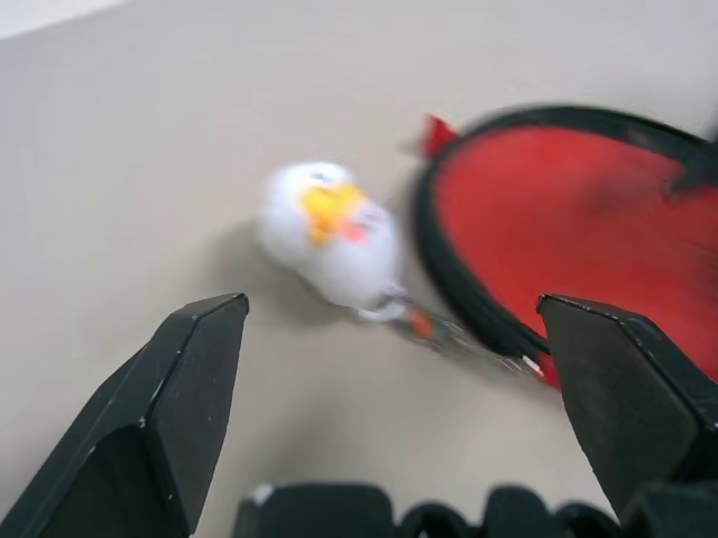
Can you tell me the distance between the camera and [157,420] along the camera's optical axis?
60mm

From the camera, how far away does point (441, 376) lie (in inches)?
7.04

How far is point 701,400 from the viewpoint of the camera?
0.199 feet

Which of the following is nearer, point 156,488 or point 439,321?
point 156,488

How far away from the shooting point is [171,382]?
64mm

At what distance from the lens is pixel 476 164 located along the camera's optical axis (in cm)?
23.7

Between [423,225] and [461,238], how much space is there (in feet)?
0.062

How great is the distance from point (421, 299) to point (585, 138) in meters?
0.147

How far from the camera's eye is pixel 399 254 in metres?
0.217

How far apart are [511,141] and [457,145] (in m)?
0.032

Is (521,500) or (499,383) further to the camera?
(499,383)

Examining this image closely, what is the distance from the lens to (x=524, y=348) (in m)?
0.169

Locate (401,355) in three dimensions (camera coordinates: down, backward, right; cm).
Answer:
(3.5, -18.4, 1.8)

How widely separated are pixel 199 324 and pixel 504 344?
0.130 metres

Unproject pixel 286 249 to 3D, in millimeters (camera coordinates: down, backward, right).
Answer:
(-9, -175, -28)

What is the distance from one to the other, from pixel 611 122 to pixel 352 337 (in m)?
0.201

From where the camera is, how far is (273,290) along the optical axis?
0.656ft

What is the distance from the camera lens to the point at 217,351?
8.2 cm

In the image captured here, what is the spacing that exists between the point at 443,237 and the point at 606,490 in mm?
137

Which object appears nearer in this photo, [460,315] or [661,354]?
[661,354]

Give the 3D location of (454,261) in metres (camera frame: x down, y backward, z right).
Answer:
(-0.005, -0.194, 0.043)
